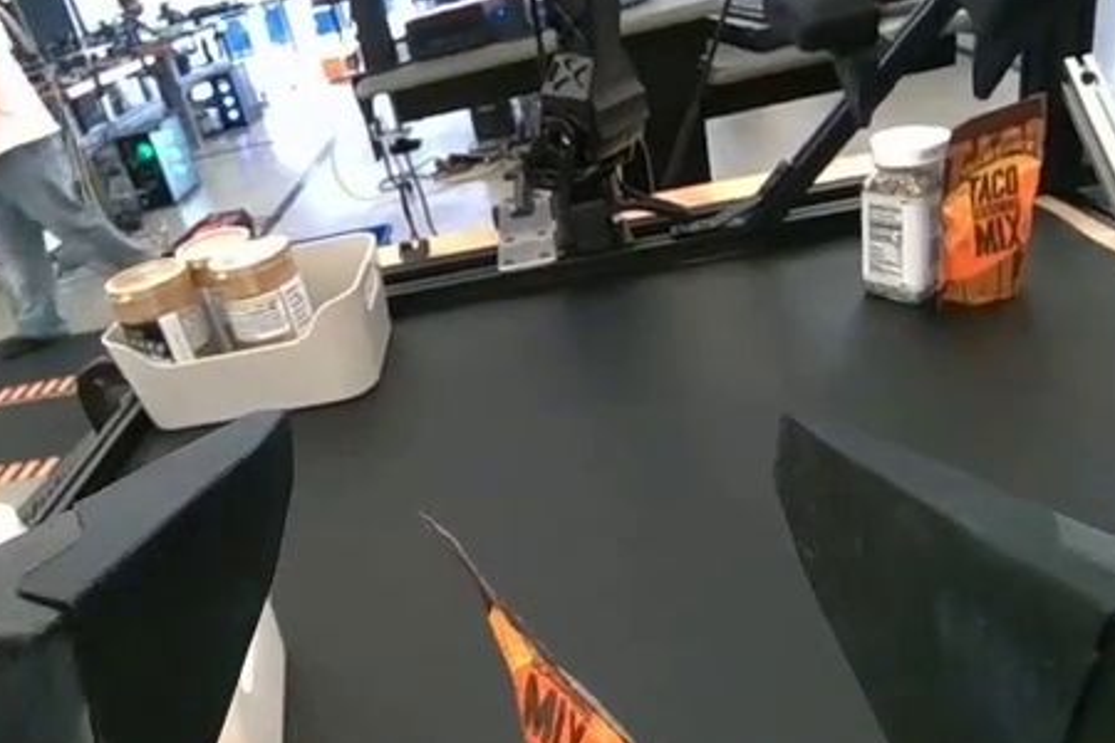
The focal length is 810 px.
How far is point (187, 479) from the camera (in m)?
0.081
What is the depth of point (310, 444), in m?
0.536
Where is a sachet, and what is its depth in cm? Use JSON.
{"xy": [997, 199], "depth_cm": 48.0}
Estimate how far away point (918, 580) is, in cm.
7.9
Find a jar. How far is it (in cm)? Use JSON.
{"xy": [903, 211], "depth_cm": 49.9}
